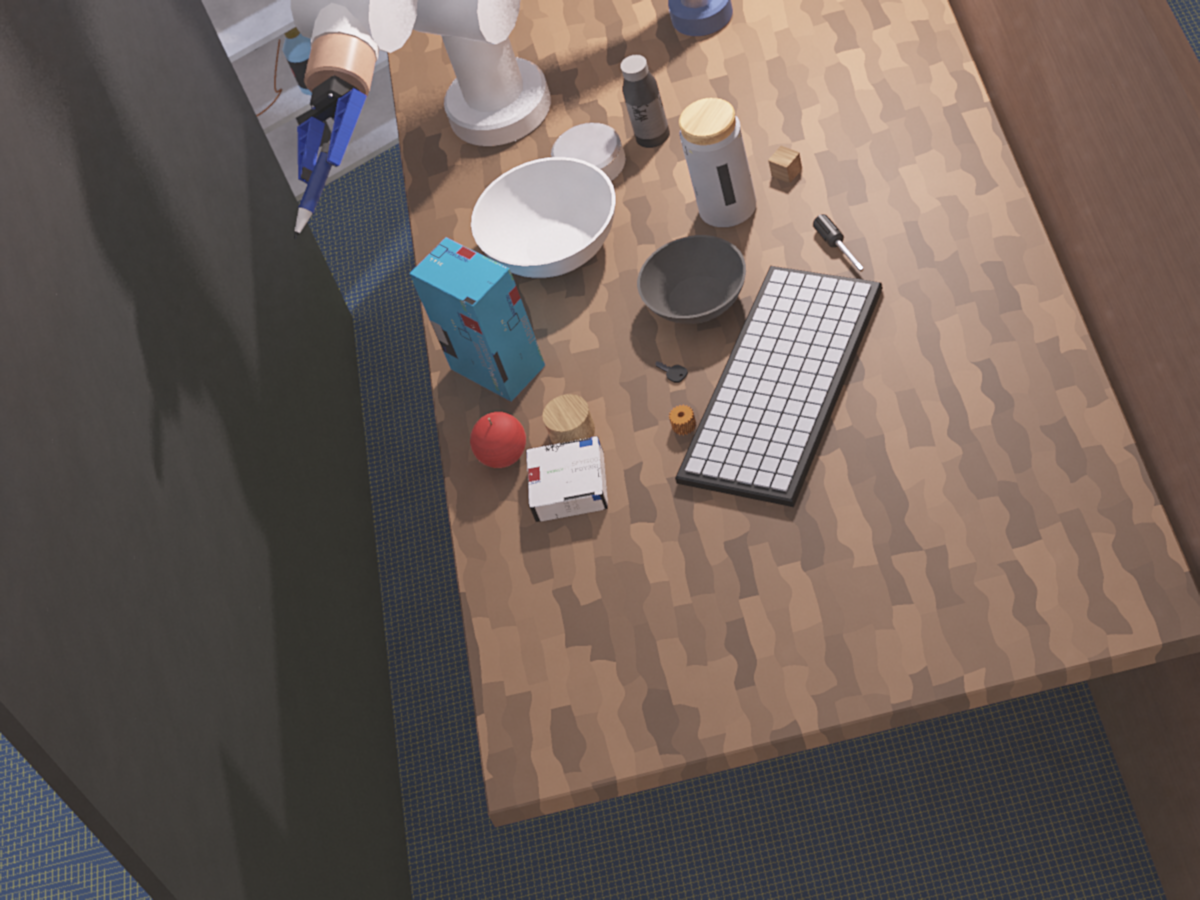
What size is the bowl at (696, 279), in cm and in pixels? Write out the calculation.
Real size: about 11.9 cm
Edge pixels: (637, 279), (744, 279)
Size in pixels = 744 - 637 = 107 px
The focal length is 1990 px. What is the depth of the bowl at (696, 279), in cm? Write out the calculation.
Depth = focal length * real size / size in pixels = 1990 * 11.9 / 107 = 221.3 cm
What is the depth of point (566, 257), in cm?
222.7
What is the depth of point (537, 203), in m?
2.352
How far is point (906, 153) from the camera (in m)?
2.296
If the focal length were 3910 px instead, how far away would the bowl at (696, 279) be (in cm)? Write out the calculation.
Depth = focal length * real size / size in pixels = 3910 * 11.9 / 107 = 434.9 cm
